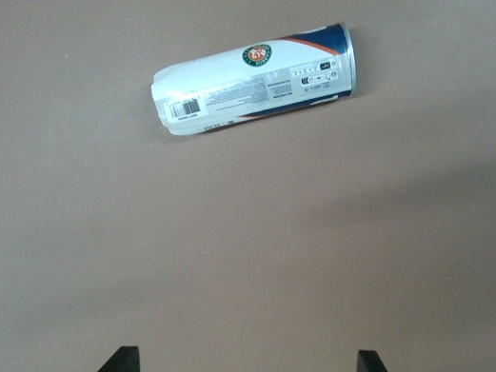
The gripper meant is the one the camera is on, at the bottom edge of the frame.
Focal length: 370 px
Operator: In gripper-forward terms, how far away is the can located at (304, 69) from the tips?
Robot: 22 centimeters.
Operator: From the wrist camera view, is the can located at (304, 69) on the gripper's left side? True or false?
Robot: False.
